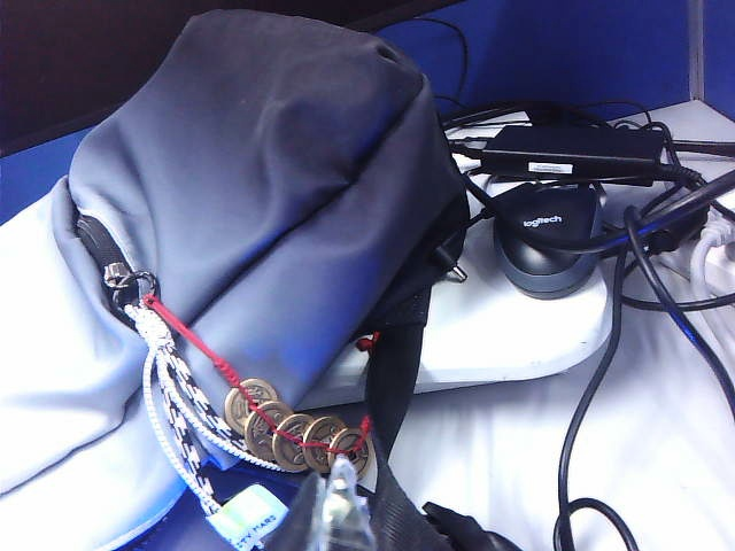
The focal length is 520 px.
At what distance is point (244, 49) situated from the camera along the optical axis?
32.5 cm

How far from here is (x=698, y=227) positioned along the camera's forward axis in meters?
0.34

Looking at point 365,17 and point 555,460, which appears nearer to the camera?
point 555,460

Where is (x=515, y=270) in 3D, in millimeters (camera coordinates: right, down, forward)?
(82, -2, 304)

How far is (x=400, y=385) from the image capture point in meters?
0.27

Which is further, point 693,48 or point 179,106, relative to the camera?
point 693,48

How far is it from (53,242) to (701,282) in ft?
1.27

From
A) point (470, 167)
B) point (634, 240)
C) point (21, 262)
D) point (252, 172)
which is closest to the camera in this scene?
point (634, 240)

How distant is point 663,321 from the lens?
33.4 cm

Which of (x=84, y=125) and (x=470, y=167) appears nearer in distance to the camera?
(x=470, y=167)

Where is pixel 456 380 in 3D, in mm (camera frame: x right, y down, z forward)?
(45, 58, 285)

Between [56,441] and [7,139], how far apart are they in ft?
1.69

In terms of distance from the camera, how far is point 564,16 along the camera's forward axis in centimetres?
61.1

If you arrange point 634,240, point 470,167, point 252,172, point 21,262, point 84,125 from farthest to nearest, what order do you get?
point 84,125 > point 470,167 > point 21,262 > point 252,172 > point 634,240

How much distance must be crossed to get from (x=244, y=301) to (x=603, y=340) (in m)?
0.18

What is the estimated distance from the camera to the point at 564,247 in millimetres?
280

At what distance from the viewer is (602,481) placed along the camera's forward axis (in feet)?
0.84

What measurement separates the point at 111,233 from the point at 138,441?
113 millimetres

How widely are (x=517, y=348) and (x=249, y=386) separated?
138 mm

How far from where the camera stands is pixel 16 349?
28.9cm

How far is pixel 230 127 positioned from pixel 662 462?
0.28 metres

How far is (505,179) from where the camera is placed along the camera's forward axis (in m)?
0.46

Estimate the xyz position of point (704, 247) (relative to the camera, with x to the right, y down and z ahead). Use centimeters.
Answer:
(18.9, -1.5, 30.0)
